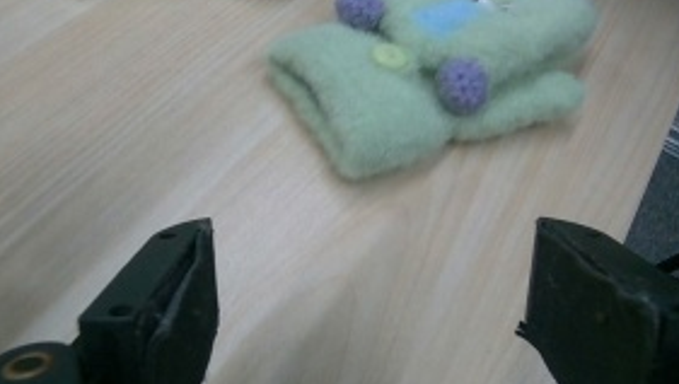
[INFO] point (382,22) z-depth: 17.4 centimeters
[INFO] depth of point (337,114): 15.4 centimeters
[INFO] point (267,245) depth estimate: 14.5 centimeters
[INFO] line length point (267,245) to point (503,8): 11.5 centimeters
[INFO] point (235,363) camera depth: 12.6 centimeters
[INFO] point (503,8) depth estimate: 18.2 centimeters
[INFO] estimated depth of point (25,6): 17.8 centimeters
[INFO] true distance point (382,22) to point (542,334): 11.7 centimeters
